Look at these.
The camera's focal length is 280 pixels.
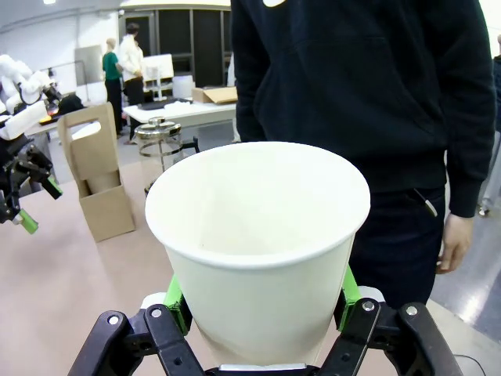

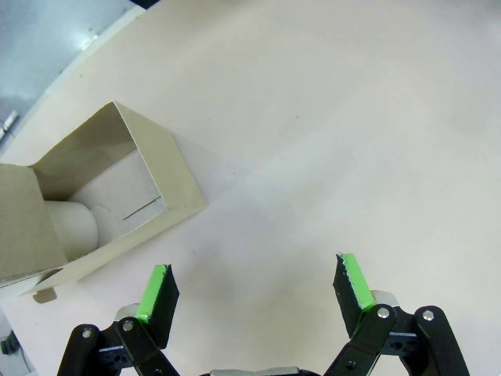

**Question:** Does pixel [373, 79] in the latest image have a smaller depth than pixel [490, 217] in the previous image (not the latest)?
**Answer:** Yes

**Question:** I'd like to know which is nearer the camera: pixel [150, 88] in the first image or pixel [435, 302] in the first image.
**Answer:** Pixel [435, 302] in the first image

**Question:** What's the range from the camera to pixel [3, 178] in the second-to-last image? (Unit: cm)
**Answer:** ~30.4 cm

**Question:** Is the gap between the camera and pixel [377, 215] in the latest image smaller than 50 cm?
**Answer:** Yes

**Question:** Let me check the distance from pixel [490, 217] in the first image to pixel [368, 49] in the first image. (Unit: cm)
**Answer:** ~288.3 cm

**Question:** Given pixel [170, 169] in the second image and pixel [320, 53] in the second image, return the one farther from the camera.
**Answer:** Pixel [320, 53] in the second image

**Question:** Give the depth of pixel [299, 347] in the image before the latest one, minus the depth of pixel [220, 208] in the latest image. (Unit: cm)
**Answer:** -15.0 cm

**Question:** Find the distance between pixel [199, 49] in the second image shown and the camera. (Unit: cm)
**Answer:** ~26.8 cm

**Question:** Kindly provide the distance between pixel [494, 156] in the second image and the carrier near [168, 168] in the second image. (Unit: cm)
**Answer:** ~31.6 cm

